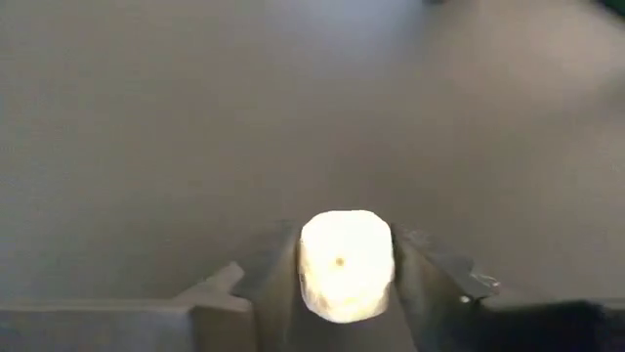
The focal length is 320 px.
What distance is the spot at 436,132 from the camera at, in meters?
approx. 0.183 m
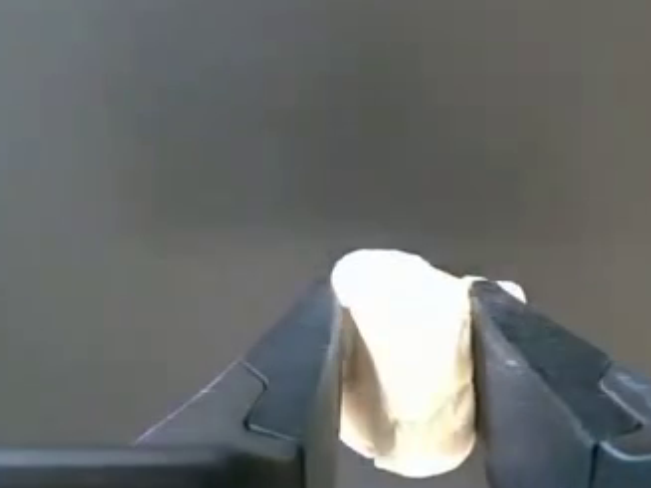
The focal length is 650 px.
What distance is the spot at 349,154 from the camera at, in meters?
approx. 0.172 m
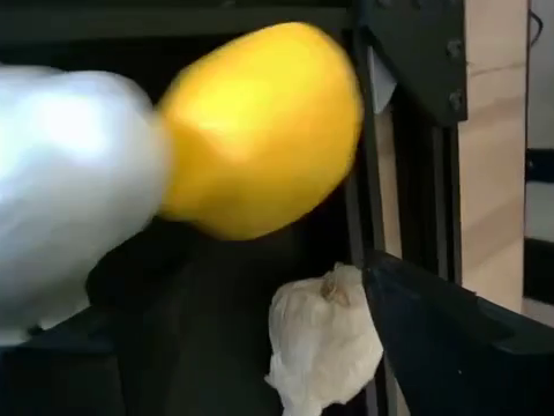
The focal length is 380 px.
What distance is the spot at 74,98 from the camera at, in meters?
approx. 0.068 m
